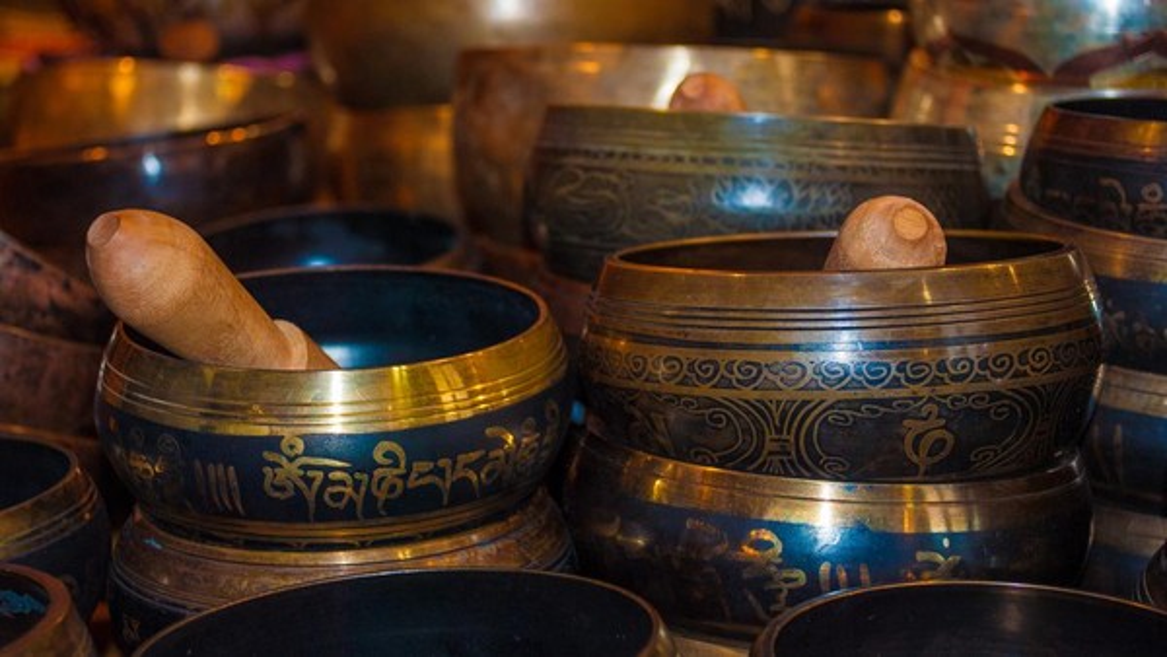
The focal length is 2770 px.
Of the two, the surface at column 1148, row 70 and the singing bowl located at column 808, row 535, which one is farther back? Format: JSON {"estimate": "surface at column 1148, row 70"}
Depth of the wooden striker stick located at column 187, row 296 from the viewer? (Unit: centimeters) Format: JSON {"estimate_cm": 77.6}
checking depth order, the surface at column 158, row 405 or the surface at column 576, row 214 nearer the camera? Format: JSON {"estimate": "surface at column 158, row 405"}
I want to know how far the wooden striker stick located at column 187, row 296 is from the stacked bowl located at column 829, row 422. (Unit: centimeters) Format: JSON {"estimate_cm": 18.2}
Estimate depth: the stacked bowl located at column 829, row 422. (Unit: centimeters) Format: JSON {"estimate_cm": 76.6}
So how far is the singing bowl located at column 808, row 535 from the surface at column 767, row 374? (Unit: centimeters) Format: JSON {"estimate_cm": 4.7}
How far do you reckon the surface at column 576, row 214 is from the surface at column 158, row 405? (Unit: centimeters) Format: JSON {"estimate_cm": 20.9}
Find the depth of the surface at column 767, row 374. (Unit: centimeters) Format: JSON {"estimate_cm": 76.6}
